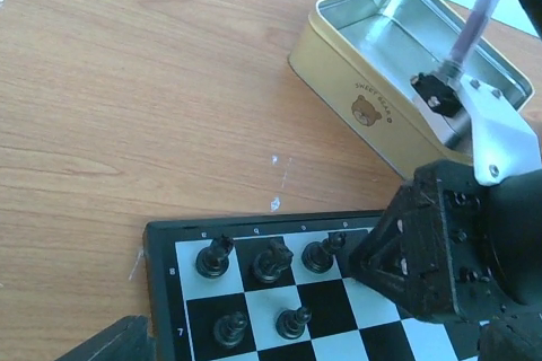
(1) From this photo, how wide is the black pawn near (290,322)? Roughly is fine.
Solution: 15 mm
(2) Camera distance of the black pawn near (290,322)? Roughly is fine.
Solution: 231 mm
